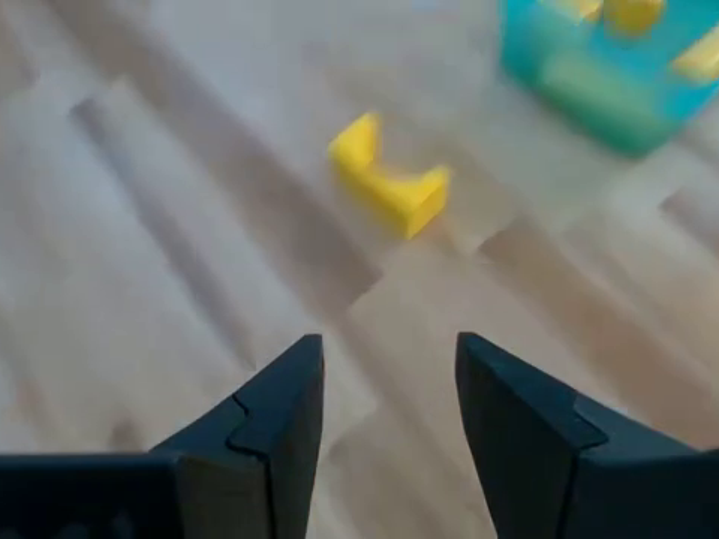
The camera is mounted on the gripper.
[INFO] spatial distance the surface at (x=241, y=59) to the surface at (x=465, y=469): 11.4 inches
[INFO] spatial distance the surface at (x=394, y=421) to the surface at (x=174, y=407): 4.3 inches
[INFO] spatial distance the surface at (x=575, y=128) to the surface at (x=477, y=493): 8.3 inches
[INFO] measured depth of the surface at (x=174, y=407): 9.3 inches
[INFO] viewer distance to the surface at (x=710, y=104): 11.4 inches
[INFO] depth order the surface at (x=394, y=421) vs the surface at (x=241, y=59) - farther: the surface at (x=241, y=59)
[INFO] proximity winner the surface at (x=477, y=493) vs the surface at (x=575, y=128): the surface at (x=477, y=493)
